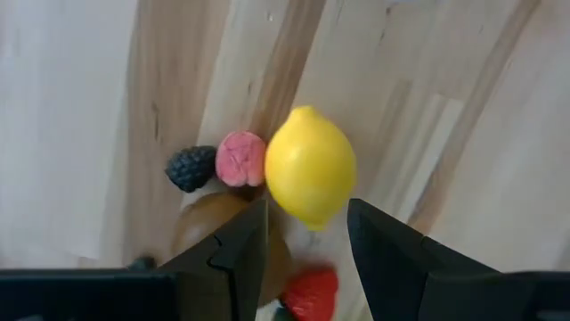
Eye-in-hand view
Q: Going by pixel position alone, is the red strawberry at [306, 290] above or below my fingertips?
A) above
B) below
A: B) below
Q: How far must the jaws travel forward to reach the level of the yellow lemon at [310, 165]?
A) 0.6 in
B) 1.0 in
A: B) 1.0 in
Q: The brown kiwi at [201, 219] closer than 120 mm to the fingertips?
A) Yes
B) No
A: A) Yes
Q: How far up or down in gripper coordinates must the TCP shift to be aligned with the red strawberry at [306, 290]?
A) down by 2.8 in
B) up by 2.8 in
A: A) down by 2.8 in
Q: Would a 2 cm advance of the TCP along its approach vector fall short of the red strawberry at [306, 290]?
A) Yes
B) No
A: A) Yes
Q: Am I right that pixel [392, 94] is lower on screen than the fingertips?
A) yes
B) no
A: B) no
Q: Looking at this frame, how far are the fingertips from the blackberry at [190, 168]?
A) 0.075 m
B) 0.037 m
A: A) 0.075 m
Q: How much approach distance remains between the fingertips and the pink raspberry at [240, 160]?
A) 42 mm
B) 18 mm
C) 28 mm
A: A) 42 mm
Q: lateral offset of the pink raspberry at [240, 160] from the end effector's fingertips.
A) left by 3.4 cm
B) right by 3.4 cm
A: A) left by 3.4 cm
